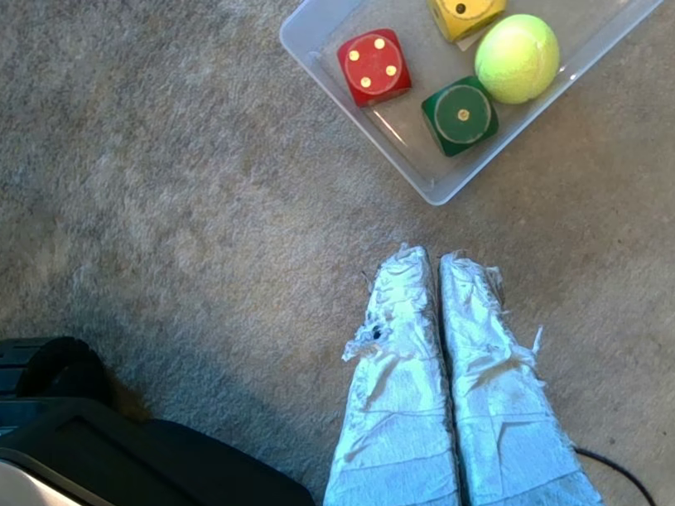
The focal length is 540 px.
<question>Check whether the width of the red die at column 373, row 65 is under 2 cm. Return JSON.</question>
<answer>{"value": false}</answer>
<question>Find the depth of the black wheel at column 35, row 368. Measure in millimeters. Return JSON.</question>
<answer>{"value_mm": 438}</answer>
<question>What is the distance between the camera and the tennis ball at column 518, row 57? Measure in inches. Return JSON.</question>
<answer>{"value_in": 15.8}</answer>
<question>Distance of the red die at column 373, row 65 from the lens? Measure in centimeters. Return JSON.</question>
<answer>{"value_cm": 41.5}</answer>
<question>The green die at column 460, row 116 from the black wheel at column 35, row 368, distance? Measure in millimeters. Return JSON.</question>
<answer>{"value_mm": 404}</answer>
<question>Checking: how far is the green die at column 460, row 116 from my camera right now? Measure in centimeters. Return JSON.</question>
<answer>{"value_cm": 42.1}</answer>
